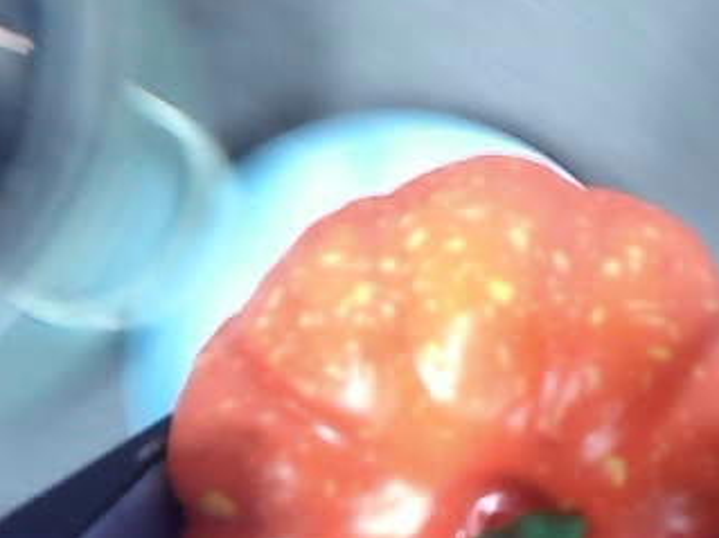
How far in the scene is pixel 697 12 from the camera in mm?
422

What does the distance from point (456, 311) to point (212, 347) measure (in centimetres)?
3.0

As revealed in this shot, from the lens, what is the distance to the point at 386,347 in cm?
10.4

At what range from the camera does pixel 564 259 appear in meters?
0.11

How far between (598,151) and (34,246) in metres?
0.23

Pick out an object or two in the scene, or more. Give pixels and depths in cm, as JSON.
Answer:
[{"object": "orange-red pumpkin", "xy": [481, 449], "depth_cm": 10.0}, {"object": "blue plate", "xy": [273, 187], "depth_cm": 40.1}]

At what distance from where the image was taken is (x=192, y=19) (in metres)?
0.43

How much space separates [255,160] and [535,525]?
337mm

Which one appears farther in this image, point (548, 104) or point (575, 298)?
point (548, 104)

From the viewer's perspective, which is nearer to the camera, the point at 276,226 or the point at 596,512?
the point at 596,512

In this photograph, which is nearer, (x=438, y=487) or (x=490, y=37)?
(x=438, y=487)

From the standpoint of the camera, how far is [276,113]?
0.42 metres

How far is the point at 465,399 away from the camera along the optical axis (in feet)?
0.33

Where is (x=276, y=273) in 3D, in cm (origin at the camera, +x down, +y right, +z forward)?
(0.0, -0.9, 11.6)

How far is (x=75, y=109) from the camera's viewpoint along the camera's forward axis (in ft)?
0.97

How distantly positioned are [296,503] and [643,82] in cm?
35.6

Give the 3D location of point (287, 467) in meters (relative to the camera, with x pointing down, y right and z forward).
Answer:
(0.020, -0.007, 0.105)

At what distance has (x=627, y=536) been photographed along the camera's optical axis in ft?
0.34
